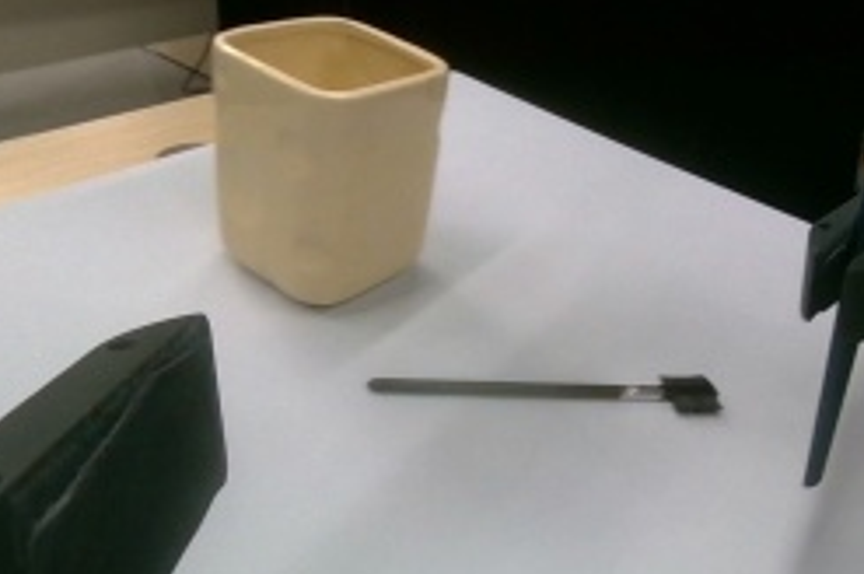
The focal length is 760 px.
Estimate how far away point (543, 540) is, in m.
0.276
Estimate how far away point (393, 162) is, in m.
0.333
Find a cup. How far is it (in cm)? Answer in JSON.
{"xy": [295, 197], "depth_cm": 31.8}
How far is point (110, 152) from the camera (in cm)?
45.8
